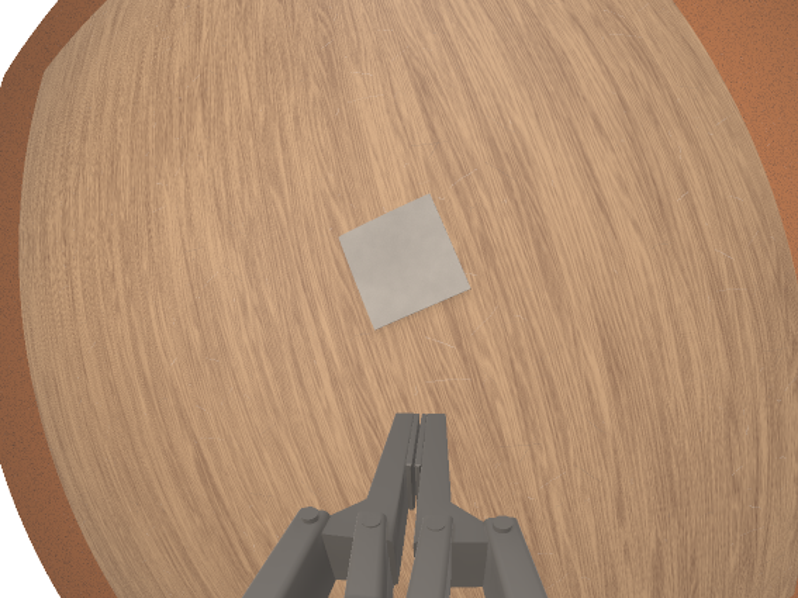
Operator: How much space is there between your fingertips and the tile?
Robot: 0.191 m
Operator: Tell the distance of the fingers tips to the spot at pixel [248, 65].
Robot: 0.433 m
Operator: Say the move that gets the fingers lined up with the spot at pixel [665, 121].
Robot: right by 0.204 m, then up by 0.174 m
